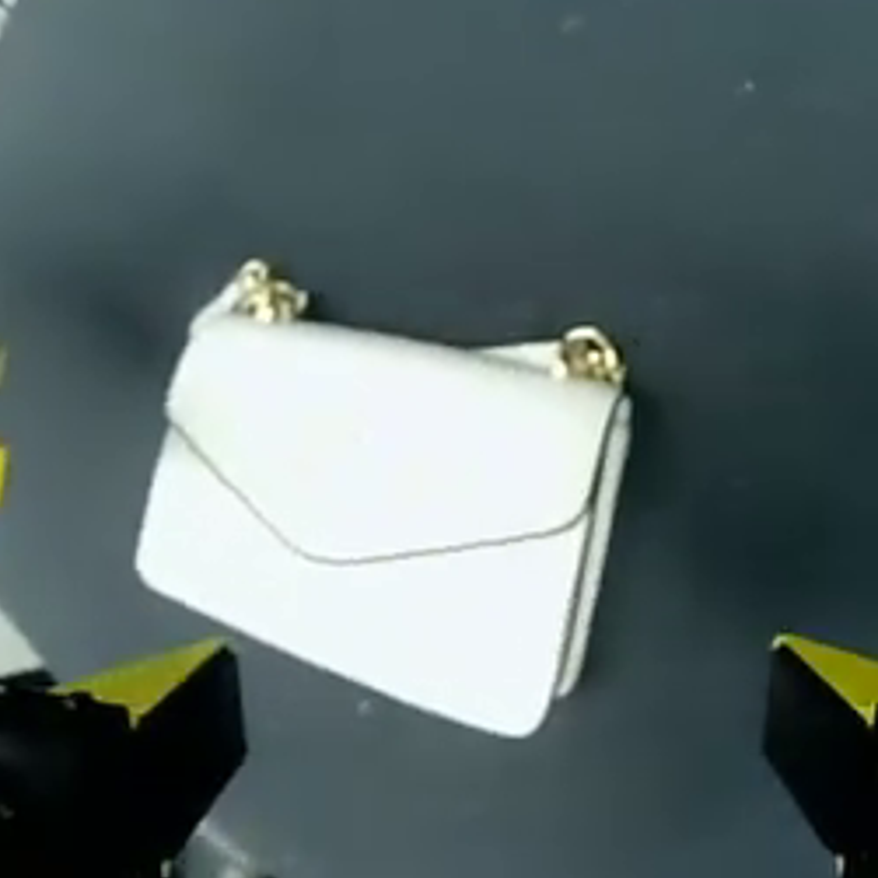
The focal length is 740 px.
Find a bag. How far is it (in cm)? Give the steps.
Pixel: (383, 505)
Edges: (346, 678), (413, 341)
Apparent span = sqrt((413 - 346)**2 + (678 - 341)**2) = 344 px
Real span ~ 13.7 cm
Depth = focal length * real span / apparent span = 740 * 13.7 / 344 = 29.5 cm
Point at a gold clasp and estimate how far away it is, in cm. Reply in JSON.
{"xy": [267, 295], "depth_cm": 33.3}
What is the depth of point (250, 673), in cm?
36.2
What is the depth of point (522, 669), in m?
0.254
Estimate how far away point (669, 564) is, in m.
0.292
